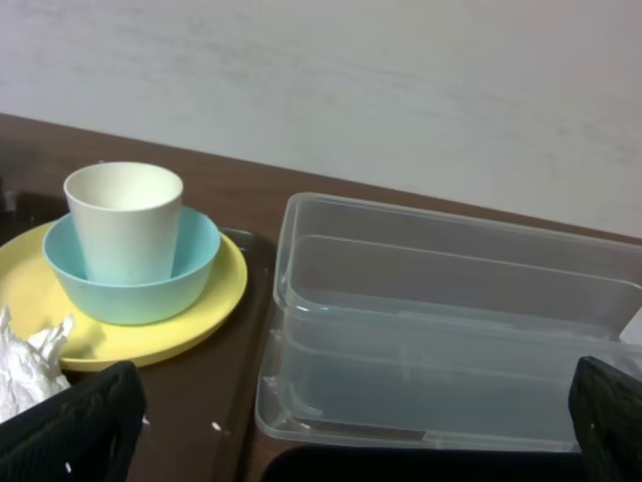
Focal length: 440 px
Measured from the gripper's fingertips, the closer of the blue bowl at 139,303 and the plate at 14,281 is the blue bowl.
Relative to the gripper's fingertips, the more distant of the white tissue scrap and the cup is the cup.
